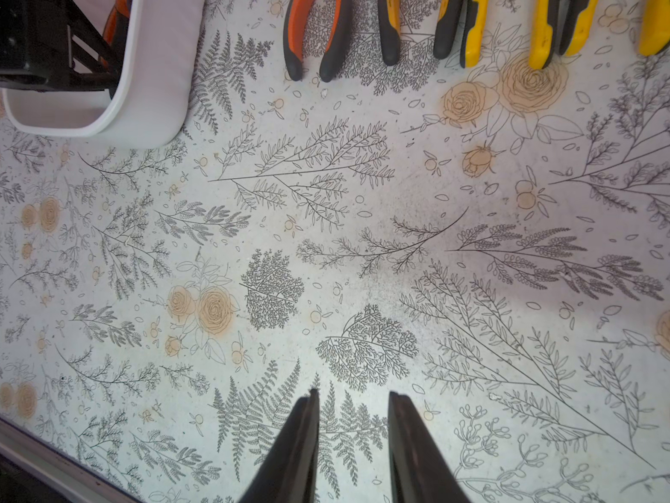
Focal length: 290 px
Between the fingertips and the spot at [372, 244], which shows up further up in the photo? The spot at [372, 244]
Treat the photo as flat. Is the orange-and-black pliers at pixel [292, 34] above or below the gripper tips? Above
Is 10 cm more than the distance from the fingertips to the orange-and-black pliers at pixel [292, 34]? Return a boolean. False
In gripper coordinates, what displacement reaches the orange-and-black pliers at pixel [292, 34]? 4.8 cm left, 12.9 cm up, 21.0 cm forward
